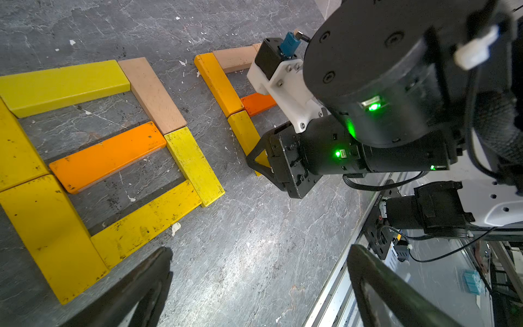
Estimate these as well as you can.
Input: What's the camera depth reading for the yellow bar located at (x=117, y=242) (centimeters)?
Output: 15.7
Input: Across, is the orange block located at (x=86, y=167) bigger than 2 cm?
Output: yes
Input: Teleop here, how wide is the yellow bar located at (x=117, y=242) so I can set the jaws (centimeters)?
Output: 2.9
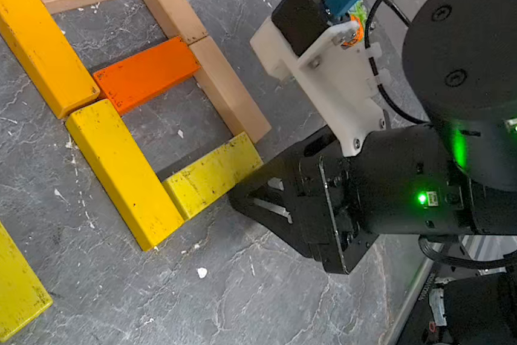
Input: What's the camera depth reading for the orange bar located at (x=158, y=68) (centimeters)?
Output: 29.3
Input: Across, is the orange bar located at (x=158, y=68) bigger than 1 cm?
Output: yes
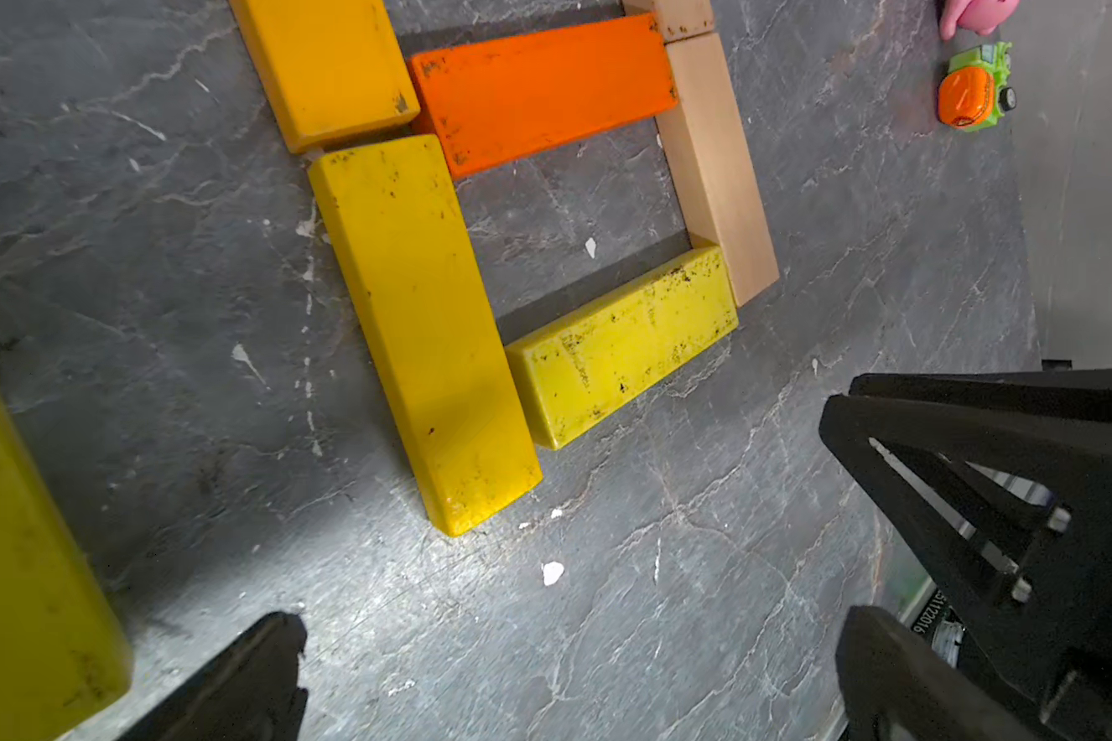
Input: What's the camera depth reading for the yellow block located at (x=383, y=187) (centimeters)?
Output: 13.0
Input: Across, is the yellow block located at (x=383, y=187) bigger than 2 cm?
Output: yes
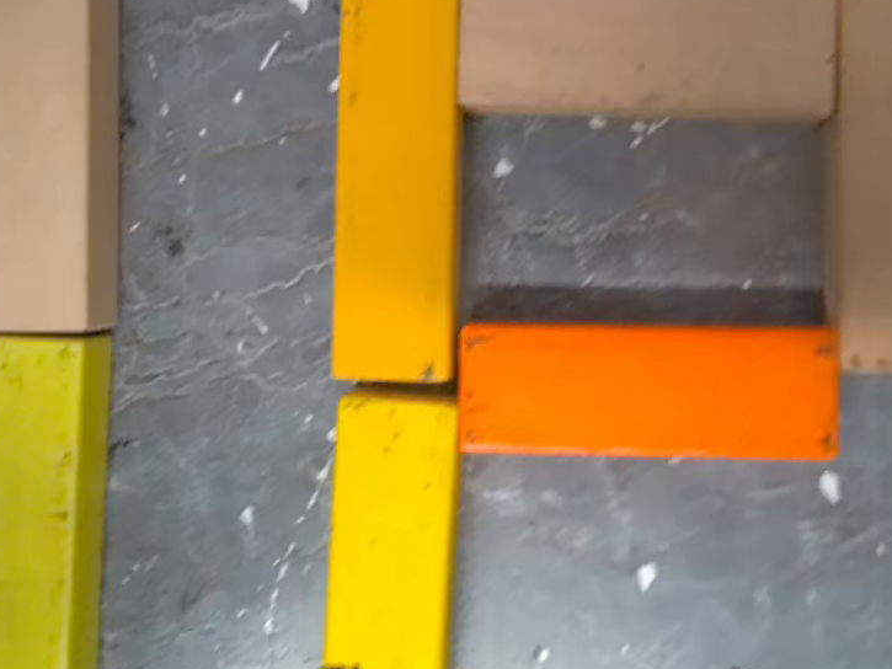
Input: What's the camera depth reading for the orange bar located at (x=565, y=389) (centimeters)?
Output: 20.1
